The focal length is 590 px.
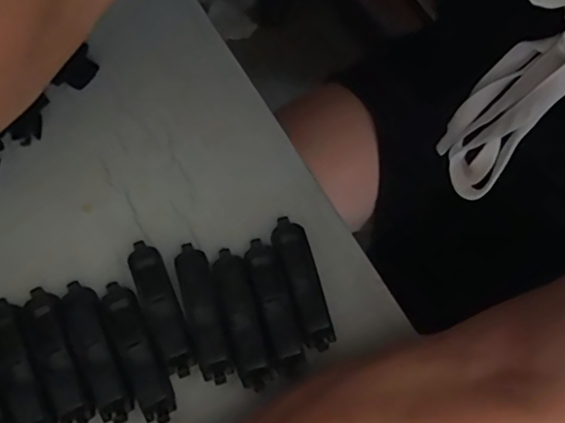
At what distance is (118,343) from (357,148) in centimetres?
25.5

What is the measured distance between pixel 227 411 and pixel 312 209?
0.121m

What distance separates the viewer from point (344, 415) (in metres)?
0.253

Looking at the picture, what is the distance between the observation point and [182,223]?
335 millimetres

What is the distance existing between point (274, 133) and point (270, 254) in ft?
0.278

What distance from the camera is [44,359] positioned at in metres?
0.292

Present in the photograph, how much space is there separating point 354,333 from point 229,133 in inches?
5.77

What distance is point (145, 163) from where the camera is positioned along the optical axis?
355 mm

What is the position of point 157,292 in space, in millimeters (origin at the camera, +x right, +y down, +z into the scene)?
(-66, 42, 311)

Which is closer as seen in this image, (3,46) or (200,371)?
(3,46)

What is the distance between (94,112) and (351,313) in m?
0.196

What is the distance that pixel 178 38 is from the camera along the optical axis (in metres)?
0.392

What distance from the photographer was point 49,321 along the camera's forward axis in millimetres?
304

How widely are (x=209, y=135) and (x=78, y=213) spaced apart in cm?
9.3

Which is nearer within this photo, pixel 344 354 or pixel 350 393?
pixel 350 393

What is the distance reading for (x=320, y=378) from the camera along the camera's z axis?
11.02 inches

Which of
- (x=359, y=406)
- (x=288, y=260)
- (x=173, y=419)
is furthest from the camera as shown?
(x=288, y=260)

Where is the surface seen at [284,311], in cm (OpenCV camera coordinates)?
(0.1, 5.2, 30.9)

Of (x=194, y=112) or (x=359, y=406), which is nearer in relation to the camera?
(x=359, y=406)

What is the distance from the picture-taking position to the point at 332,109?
48.5 centimetres

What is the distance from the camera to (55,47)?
11.44 inches

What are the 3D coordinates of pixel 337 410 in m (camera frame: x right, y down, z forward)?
(0.024, 0.086, 0.256)

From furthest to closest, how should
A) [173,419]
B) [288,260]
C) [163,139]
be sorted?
[163,139]
[288,260]
[173,419]
